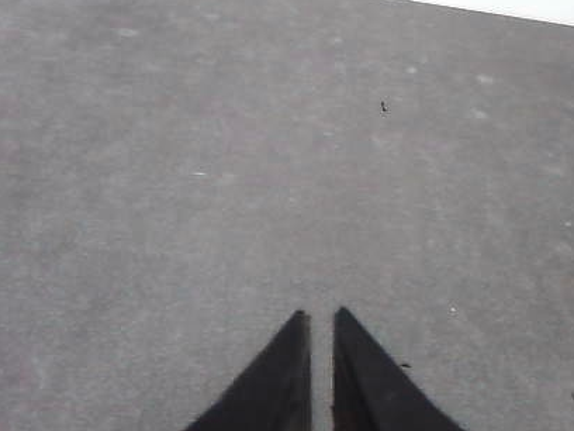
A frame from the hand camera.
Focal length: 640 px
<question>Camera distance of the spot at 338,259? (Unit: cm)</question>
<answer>about 32.4 centimetres</answer>
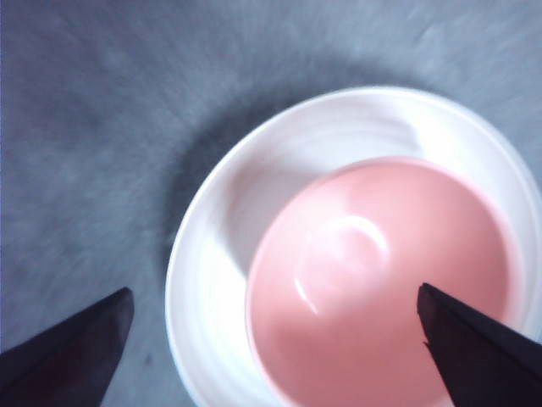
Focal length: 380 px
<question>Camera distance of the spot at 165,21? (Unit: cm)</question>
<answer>about 18.5 centimetres</answer>
